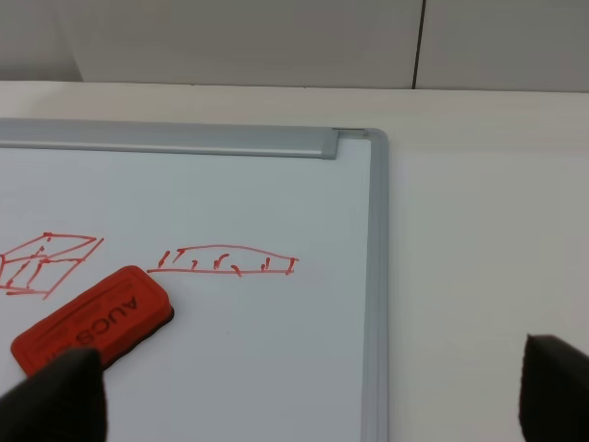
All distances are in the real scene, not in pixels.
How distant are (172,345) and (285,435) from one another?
114mm

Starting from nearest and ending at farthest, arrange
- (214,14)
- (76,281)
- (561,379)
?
(561,379) < (76,281) < (214,14)

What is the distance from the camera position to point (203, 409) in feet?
1.31

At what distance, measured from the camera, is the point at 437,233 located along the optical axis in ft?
1.69

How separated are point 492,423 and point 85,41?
62.4 cm

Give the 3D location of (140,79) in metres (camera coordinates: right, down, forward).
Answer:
(-0.198, -0.182, 0.750)

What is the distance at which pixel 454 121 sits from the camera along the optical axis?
2.116 ft

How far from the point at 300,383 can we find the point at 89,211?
27.5 cm

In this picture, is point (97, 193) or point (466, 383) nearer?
point (466, 383)

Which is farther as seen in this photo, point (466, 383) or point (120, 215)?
point (120, 215)

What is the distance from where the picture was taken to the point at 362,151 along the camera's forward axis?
599 mm

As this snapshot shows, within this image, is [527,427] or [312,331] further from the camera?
[312,331]

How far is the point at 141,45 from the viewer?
715 millimetres

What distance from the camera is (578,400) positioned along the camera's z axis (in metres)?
0.10

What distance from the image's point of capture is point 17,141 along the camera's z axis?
64.1 centimetres

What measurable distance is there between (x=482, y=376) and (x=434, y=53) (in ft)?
1.33

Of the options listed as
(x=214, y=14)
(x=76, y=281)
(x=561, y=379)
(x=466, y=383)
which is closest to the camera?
(x=561, y=379)

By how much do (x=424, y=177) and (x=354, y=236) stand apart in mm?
115

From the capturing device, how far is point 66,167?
1.985ft

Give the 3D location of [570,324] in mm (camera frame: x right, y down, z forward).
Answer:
(207, 77, 438)

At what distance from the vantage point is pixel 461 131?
0.63m

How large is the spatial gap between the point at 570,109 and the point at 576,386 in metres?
0.63

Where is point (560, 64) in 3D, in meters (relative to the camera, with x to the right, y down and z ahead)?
(0.304, -0.178, 0.671)
